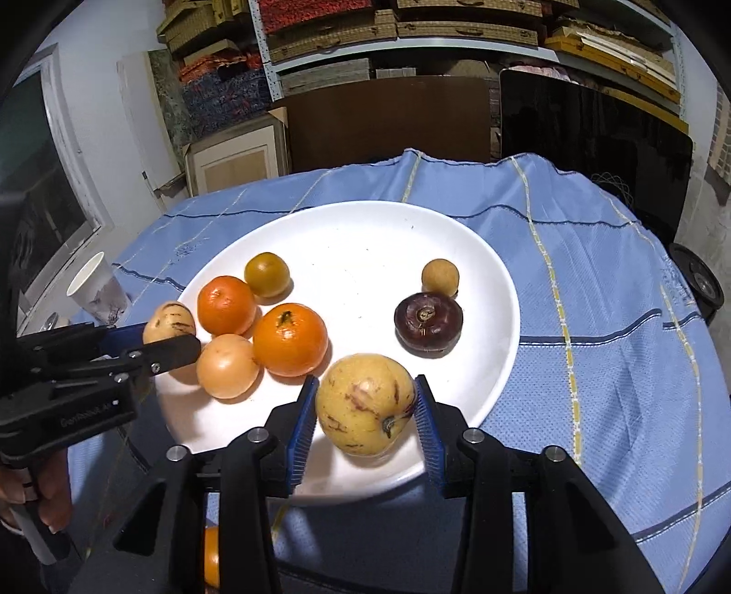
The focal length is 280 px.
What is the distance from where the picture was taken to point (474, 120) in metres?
0.826

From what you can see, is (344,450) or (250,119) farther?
(250,119)

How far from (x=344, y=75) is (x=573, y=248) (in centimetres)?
112.7

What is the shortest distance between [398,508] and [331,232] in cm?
23.3

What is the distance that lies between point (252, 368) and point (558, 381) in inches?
7.62

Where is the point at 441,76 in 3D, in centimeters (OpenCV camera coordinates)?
(27.2, -86.6, 73.7)

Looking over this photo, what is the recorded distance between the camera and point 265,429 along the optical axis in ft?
0.248

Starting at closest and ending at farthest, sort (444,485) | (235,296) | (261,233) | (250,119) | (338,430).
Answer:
(444,485) < (338,430) < (235,296) < (261,233) < (250,119)

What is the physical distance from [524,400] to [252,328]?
7.72 inches

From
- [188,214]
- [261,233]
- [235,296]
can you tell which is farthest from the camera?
[188,214]

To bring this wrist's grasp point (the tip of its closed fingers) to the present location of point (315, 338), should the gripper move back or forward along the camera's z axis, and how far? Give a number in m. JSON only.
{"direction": "forward", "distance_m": 0.028}

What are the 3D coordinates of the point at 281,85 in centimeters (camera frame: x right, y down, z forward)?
(-37.8, -99.6, 89.7)

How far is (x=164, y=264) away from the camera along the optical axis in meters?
0.329

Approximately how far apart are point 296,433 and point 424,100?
3.735 feet

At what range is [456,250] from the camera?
0.685ft

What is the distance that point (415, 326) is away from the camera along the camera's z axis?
162mm

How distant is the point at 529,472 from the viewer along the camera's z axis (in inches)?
2.42

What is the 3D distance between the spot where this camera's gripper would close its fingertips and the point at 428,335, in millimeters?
50

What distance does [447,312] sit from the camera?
162 mm

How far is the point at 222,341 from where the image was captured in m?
0.160

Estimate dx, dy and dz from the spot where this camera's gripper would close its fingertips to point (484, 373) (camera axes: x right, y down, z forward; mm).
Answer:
(59, -4, 6)

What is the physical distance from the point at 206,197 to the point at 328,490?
0.612 meters

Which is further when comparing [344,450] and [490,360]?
[490,360]

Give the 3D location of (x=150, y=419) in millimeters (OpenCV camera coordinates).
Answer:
(-174, 87, 164)

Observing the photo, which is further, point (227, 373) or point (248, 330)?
point (248, 330)

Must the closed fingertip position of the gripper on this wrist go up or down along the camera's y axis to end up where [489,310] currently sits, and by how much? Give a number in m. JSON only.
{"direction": "up", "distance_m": 0.037}

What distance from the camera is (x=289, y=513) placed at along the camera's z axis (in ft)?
0.393
